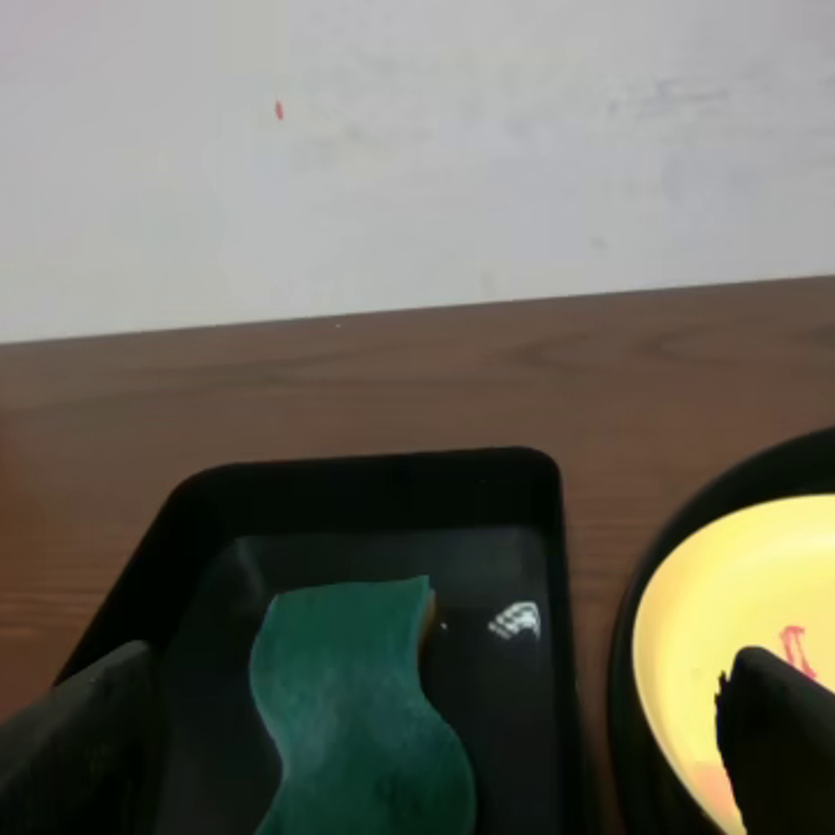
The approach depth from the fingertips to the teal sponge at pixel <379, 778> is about 3.5 inches.
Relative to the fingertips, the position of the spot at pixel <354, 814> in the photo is lower.
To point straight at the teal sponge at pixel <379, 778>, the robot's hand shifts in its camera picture down.
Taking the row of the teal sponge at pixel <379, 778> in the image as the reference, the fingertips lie above it.
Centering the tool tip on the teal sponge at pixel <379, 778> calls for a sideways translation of 0.8 inches to the left.
